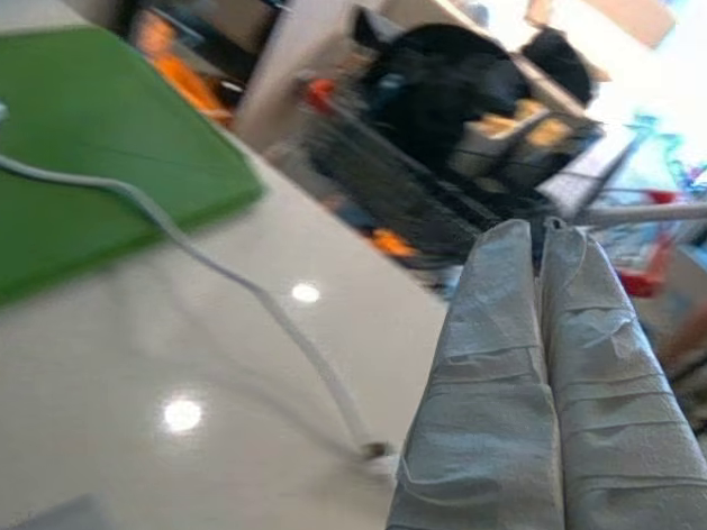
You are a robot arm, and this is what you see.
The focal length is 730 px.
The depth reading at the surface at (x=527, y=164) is 143.8cm.
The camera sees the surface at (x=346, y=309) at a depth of 86.3cm.
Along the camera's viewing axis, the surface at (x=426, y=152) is 143.3cm out.
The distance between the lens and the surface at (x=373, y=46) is 160.1cm.
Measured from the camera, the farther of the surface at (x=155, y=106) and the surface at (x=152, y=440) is the surface at (x=155, y=106).
